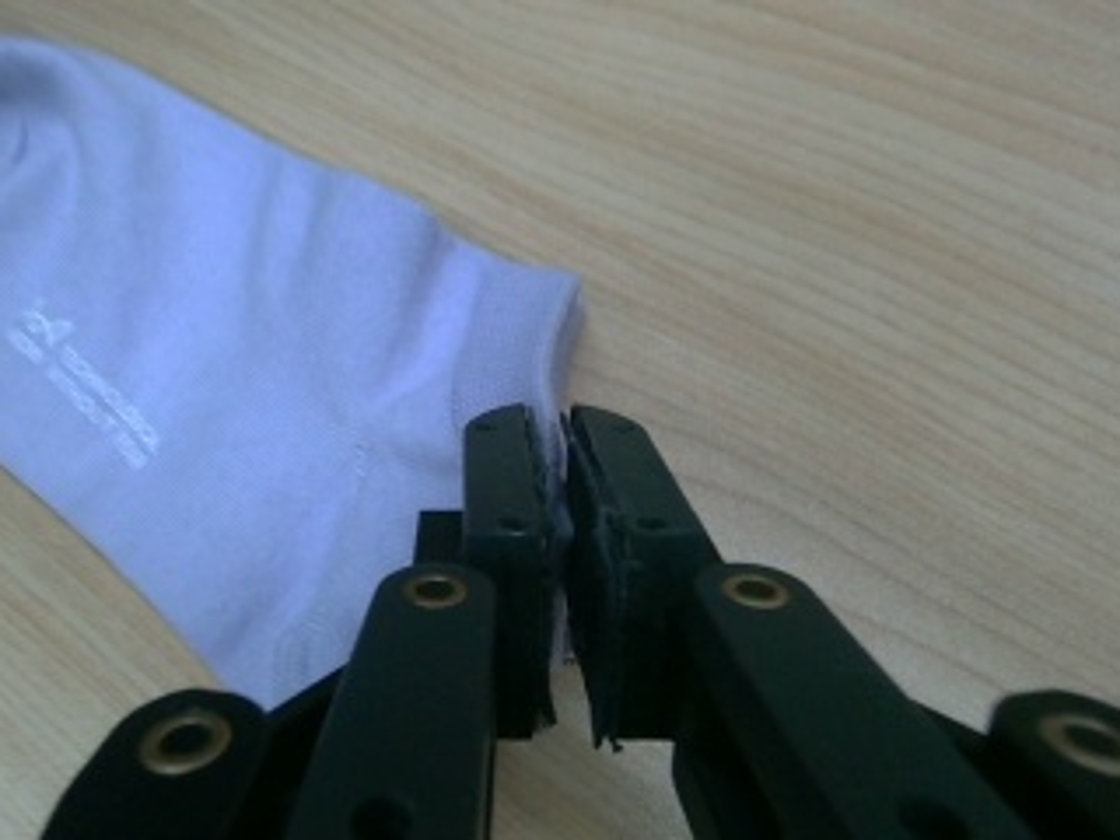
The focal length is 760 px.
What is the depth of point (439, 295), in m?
0.135
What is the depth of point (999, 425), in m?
0.134
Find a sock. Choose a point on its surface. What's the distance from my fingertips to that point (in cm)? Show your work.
Where the fingertips would meet: pixel (541, 463), depth ≈ 11.2 cm
Sock: pixel (218, 341), depth ≈ 14.0 cm
Ahead = object depth - fingertip depth = 14.0 - 11.2 = 2.8 cm
Right of the fingertips ≈ -5.7 cm
Down from the fingertips ≈ -2.1 cm
Total distance = √(ahead² + right² + down²) = √(2.8² + (-5.7)² + (-2.1)²) = 6.7 cm
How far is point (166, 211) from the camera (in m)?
0.157
